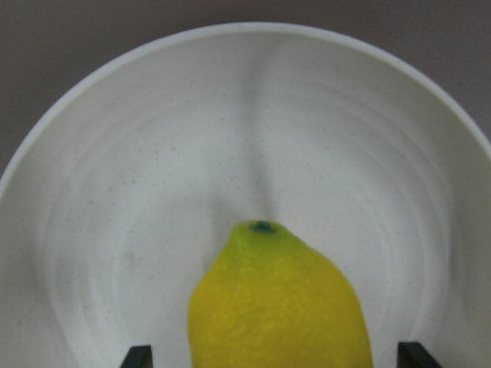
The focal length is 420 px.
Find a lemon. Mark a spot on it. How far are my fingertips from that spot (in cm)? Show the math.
Where the fingertips would meet: at (272, 354), depth ~ 16.0 cm
Lemon: at (279, 338), depth ~ 11.7 cm
Forward = object depth - fingertip depth = 11.7 - 16.0 = -4.3 cm
Right of the fingertips ~ -0.1 cm
Down from the fingertips ~ -2.0 cm
Distance = sqrt(forward**2 + right**2 + down**2) = sqrt((-4.3)**2 + (-0.1)**2 + (-2.0)**2) = 4.7 cm
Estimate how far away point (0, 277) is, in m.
0.151
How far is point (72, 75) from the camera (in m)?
0.158
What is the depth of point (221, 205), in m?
0.168
